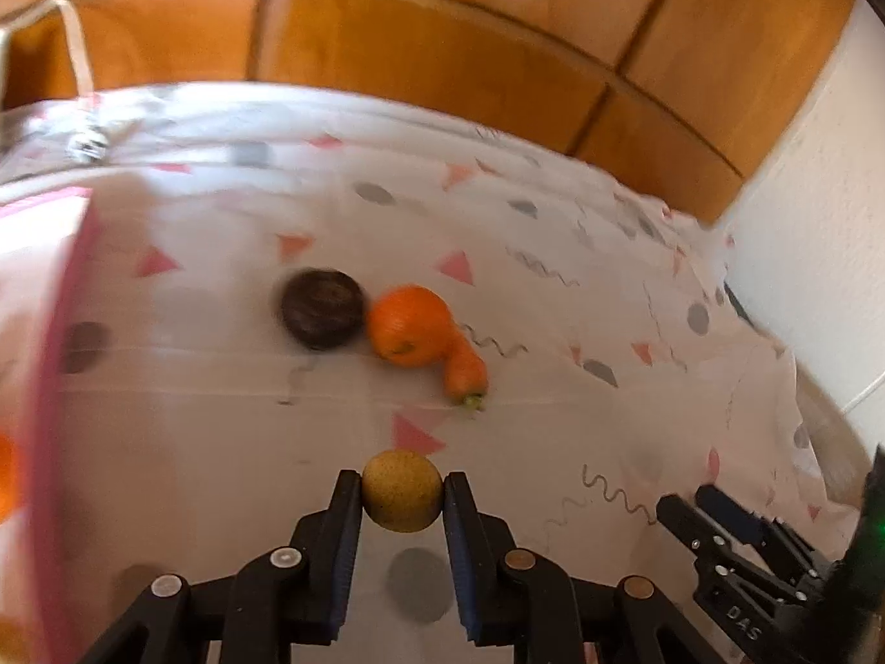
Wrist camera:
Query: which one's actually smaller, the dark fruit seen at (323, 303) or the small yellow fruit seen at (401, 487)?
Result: the small yellow fruit
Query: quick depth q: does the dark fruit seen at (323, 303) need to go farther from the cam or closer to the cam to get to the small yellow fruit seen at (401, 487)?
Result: closer
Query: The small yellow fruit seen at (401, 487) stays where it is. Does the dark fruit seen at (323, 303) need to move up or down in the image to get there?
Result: down
